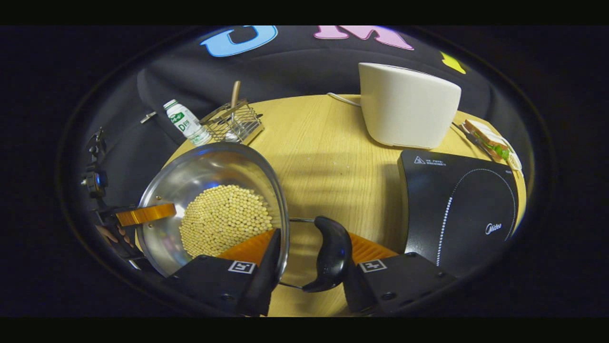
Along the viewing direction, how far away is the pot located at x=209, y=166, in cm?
19.0
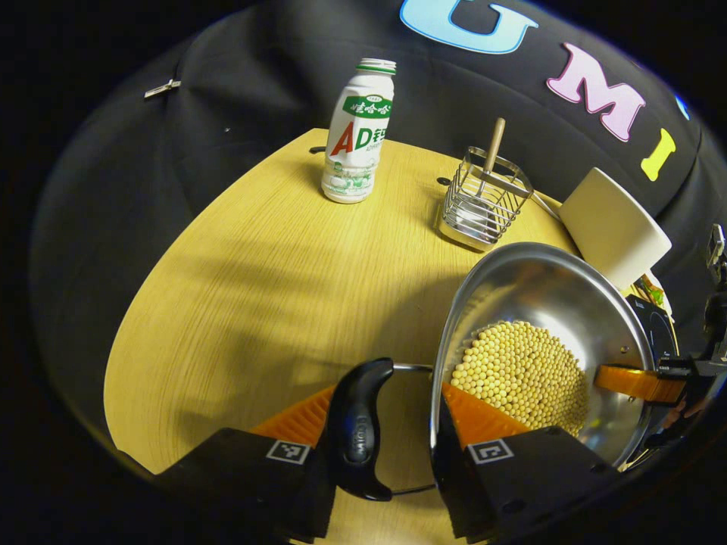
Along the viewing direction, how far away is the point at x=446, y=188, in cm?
34.9
